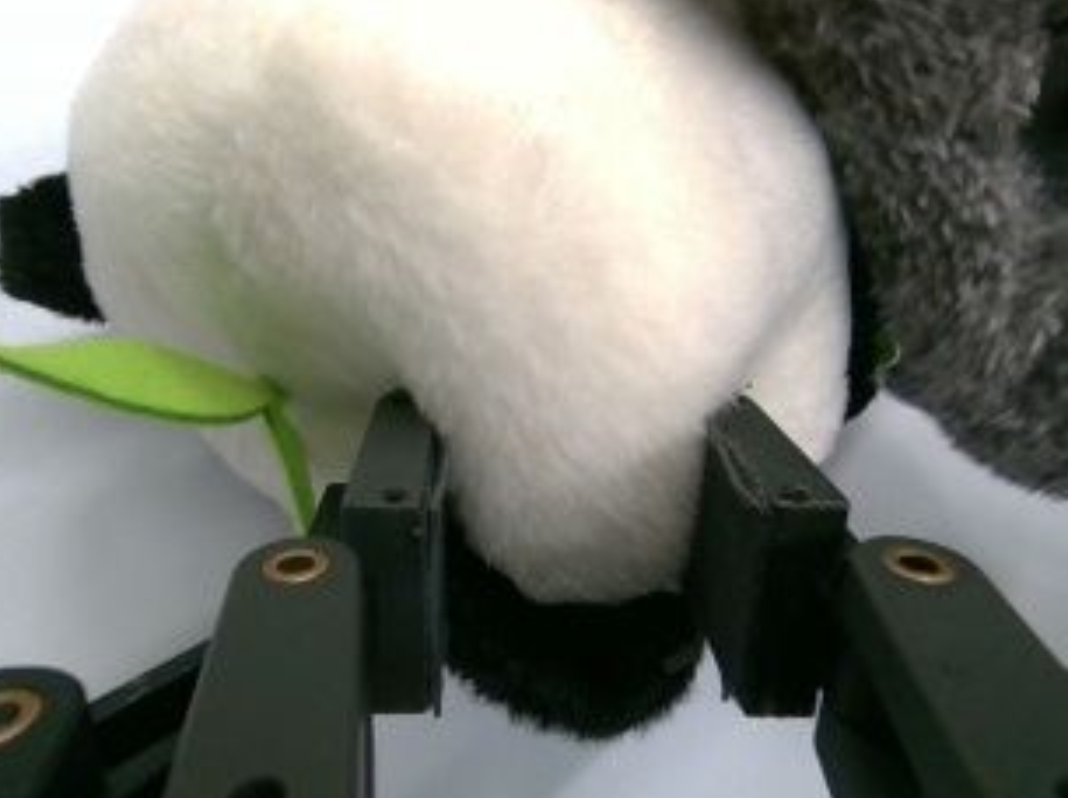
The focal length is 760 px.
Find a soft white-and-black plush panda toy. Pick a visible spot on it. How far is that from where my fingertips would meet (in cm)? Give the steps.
Where the fingertips would meet: pixel (558, 453), depth ≈ 11.4 cm
Soft white-and-black plush panda toy: pixel (453, 246), depth ≈ 8.2 cm
Ahead = object depth - fingertip depth = 8.2 - 11.4 = -3.2 cm
Right of the fingertips ≈ -1.4 cm
Down from the fingertips ≈ -2.4 cm
Straight-line distance = √(ahead² + right² + down²) = √((-3.2)² + (-1.4)² + (-2.4)²) = 4.2 cm
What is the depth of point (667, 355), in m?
0.083
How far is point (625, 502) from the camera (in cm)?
8.5
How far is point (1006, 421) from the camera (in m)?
0.137
